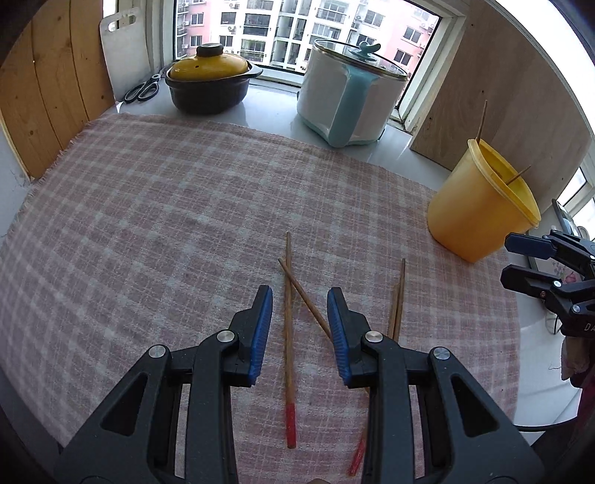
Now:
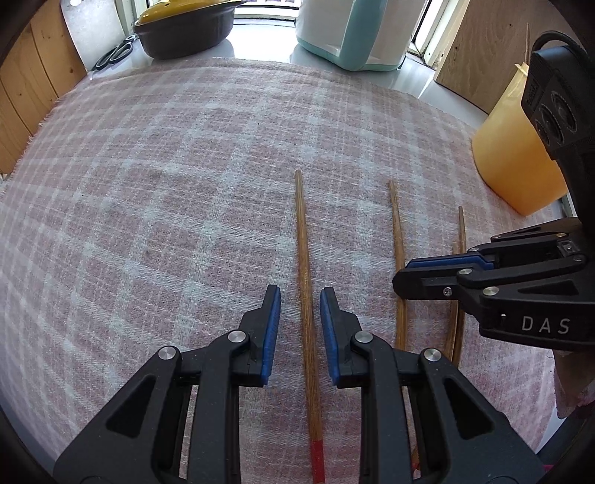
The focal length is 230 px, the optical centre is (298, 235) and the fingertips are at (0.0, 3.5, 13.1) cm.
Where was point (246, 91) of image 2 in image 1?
[256, 163]
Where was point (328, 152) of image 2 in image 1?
[309, 219]
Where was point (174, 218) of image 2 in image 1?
[206, 254]
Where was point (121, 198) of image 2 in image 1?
[165, 234]
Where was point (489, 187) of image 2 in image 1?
[437, 242]
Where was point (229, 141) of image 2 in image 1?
[243, 205]
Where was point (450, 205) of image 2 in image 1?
[396, 257]
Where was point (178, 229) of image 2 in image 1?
[209, 262]
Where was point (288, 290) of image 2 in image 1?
[277, 305]
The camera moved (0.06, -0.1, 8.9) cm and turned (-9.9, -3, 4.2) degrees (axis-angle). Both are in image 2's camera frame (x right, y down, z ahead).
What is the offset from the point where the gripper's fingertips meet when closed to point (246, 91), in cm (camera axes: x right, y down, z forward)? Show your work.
Same point in image 1: (256, 163)
Lens distortion: too large to triangulate
Depth: about 19.1 cm
Right of the camera: about -5.2 cm
Down from the camera: about -14.2 cm
Offset = (right, down, depth) - fingertips = (-5.2, -14.2, 19.1) - (0.0, 3.5, 13.1) = (-5.2, -17.7, 6.0) cm
If I closed now, would that point be between the fingertips? no
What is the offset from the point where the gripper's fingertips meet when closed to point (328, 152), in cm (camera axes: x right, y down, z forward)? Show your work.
Same point in image 1: (309, 219)
Lens distortion: too large to triangulate
Depth: about 17.0 cm
Right of the camera: about 2.3 cm
Down from the camera: about -6.5 cm
Offset = (right, down, depth) - fingertips = (2.3, -6.5, 17.0) - (0.0, 3.5, 13.1) = (2.3, -10.0, 3.9) cm
If I closed now, would that point be between the fingertips? no
